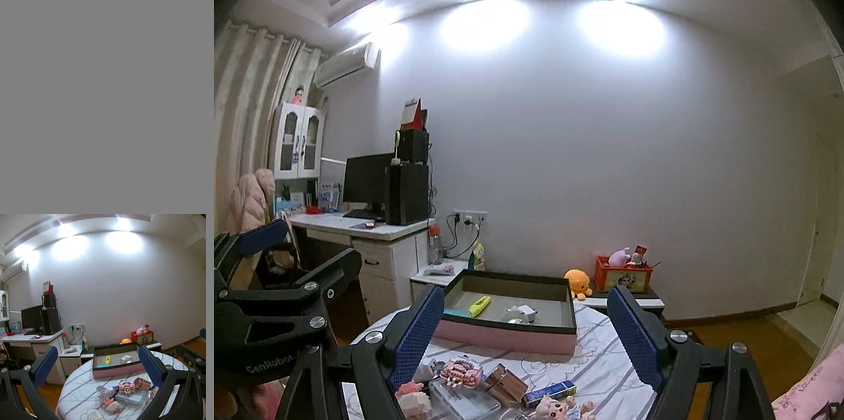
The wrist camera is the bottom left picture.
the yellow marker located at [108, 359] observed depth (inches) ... 20
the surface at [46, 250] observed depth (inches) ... 54
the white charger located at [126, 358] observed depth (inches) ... 16
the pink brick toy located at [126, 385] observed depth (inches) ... 10
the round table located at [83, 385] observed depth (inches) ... 12
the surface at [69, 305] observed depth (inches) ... 58
